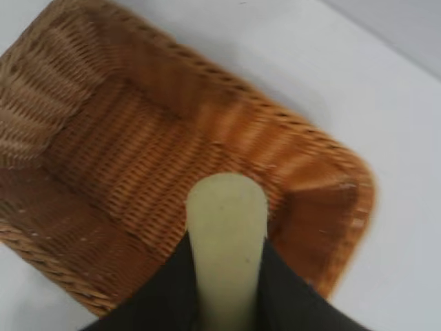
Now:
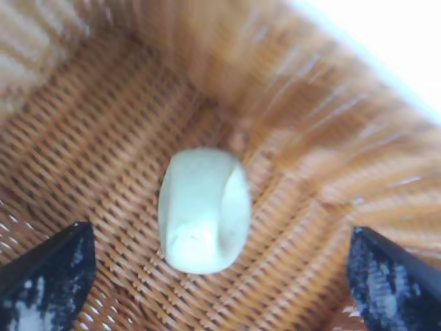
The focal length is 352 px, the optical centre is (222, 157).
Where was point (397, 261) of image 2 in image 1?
on the gripper
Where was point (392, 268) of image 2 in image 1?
on the gripper
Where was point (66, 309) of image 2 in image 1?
on the gripper
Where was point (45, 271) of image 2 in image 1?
on the gripper
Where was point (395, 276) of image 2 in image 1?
on the gripper
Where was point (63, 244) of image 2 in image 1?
on the gripper
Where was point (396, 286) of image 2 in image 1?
on the gripper
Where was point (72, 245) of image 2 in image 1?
on the gripper
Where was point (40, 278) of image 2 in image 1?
on the gripper
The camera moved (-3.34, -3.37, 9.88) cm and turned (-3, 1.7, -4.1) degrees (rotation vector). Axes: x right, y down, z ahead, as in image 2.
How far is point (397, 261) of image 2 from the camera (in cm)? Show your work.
Match in image 1: it moves with the camera, so can't triangulate
Depth ~ 9.5 cm
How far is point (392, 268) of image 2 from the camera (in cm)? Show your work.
Match in image 1: it moves with the camera, so can't triangulate
Depth ~ 9.6 cm
